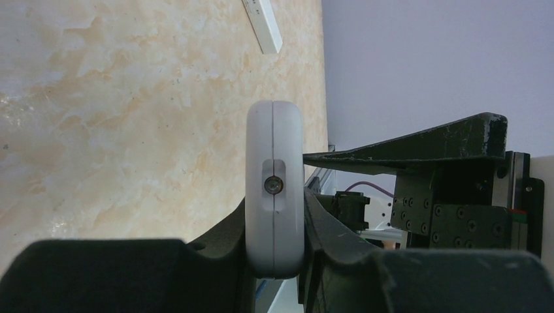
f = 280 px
Checking: how far is the surface at (404, 212) from my camera right now?

approximately 19.1 cm

Determine whether the surface at (32, 70) is located at a distance greater than 7 cm from the camera.

yes

Could you estimate how far the surface at (326, 250) is from the camera?

approximately 7.1 cm

